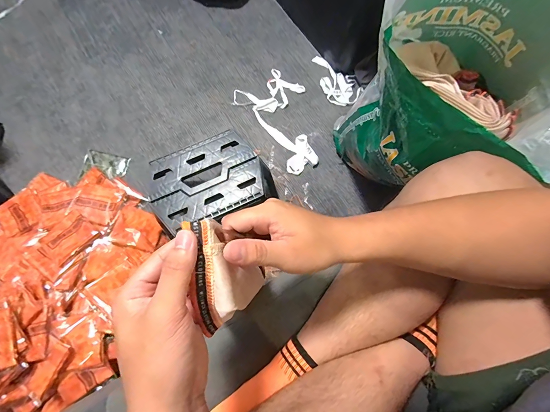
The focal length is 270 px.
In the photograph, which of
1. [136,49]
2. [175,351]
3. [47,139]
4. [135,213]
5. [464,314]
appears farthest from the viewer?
[136,49]

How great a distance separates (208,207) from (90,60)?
845 millimetres

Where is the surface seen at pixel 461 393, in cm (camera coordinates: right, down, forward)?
(23.6, 23.8, 34.7)

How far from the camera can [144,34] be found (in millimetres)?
1045

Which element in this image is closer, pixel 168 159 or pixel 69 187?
pixel 168 159

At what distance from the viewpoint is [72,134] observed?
93.6 cm

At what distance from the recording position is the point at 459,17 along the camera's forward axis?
494mm

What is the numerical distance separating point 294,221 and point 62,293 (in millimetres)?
755

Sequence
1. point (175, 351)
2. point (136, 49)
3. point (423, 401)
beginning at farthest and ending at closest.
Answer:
point (136, 49) → point (423, 401) → point (175, 351)

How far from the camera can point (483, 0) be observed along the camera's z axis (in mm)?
445

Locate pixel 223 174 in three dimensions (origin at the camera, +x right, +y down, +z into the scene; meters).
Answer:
(-0.125, -0.077, 0.662)

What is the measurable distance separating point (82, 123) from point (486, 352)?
1.207 meters

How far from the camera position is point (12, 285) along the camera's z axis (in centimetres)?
65.8

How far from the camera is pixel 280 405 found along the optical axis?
1.079 feet

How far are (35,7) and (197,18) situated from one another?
2.114ft

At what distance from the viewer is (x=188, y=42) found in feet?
3.377

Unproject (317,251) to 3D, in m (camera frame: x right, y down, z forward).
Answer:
(0.038, 0.041, 0.243)

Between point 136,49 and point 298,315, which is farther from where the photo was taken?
point 136,49

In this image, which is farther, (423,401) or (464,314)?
(423,401)

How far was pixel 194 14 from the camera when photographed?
106.5cm

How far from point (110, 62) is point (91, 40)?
135mm

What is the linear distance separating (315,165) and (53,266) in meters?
0.791

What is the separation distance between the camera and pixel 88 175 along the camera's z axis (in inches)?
34.08
